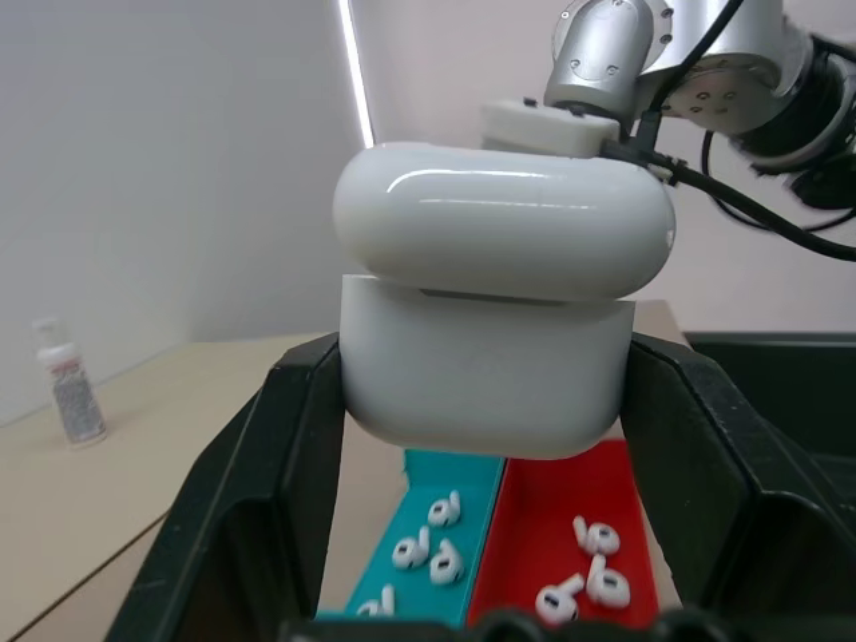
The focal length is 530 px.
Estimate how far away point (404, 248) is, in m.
0.07
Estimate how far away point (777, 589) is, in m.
0.06
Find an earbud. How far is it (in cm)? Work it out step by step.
Pixel: (408, 554)
Edge pixels: (395, 547), (428, 547)
Span in pixels = 428 − 395 = 33 px
Real span ≈ 1.8 cm
Distance from the camera = focal length × real span / span in pixels = 530 × 1.8 / 33 = 28.9 cm
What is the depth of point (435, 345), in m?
0.09
